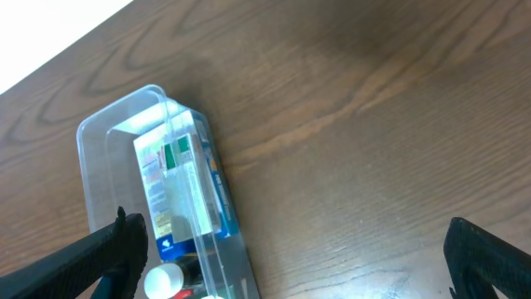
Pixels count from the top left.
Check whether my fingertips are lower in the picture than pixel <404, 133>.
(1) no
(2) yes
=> 2
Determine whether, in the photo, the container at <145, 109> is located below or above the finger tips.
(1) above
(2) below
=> 1
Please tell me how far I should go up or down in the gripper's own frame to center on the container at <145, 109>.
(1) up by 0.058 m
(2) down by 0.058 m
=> 2
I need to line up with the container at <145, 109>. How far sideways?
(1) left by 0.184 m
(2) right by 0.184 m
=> 1
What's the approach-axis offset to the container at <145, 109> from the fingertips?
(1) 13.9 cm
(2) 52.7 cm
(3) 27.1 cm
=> 3
